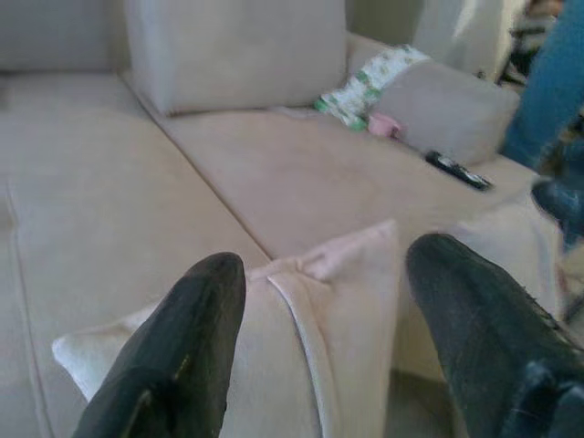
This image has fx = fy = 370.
From the camera's point of view, is the spot at pixel <217, 81> more than 160 centimeters away?
no
Camera distance of the spot at pixel <16, 101>?
78.1 centimeters
Guess how far the spot at pixel <220, 307> is from the lens.
7.4 centimeters
From this vantage point, how far off is the spot at pixel <331, 215>?
63.0 centimeters
What is the distance between the camera and the spot at pixel <307, 320>?
25.9 centimeters
Calculate the distance from the spot at pixel <275, 405> to the spot at pixel <16, 101>.
88.1 centimeters
I want to know how far the spot at pixel <25, 190> is from the camera.
52.0 centimeters
depth from camera for the spot at pixel <275, 405>
24.6 centimeters
